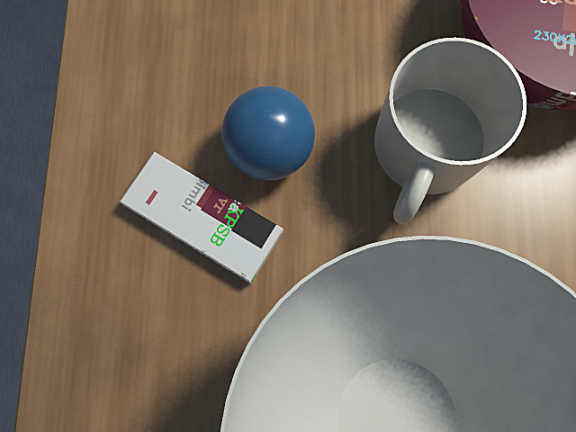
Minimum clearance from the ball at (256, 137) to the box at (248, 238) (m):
0.02 m
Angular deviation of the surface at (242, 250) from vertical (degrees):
90 degrees
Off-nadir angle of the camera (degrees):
13 degrees
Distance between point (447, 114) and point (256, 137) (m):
0.13 m
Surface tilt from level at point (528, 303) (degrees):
69 degrees
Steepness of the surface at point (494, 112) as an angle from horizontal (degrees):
88 degrees
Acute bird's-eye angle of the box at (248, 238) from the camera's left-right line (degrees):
31 degrees
